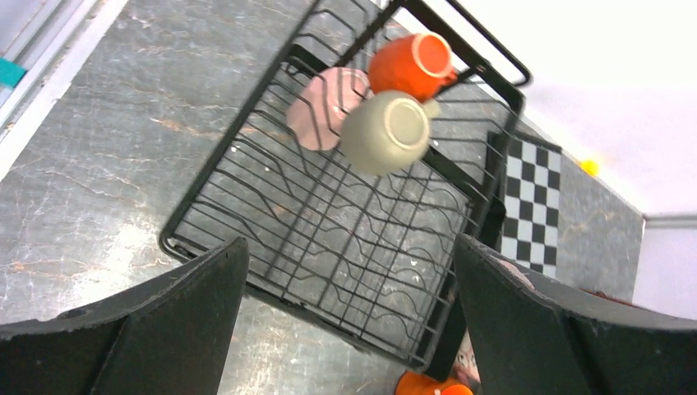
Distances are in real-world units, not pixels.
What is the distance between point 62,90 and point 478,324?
48.0 cm

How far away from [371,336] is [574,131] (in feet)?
1.88

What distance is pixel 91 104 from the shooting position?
0.39m

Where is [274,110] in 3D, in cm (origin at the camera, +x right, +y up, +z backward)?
(-10.8, 12.0, -48.4)

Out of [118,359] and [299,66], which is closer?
[118,359]

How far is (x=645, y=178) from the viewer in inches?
30.06

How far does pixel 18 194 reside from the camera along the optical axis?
0.36m

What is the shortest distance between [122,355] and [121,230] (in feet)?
1.29

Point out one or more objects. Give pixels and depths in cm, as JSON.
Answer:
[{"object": "orange cup", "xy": [412, 67], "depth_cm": 28.3}, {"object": "pink ceramic cup", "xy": [325, 108], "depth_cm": 37.9}, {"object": "beige cup", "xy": [386, 132], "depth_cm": 26.5}]

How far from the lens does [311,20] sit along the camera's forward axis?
1.700ft

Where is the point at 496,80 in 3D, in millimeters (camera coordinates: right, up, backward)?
(131, 109, -327)

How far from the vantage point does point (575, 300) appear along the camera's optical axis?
8.0 centimetres

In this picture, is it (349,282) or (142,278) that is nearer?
(142,278)

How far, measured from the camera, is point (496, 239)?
595 mm

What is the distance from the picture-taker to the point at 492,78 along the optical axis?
1.074 feet

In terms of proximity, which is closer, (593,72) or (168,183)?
(168,183)

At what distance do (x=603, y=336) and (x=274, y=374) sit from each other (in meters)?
0.47

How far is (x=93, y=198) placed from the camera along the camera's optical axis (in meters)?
0.39
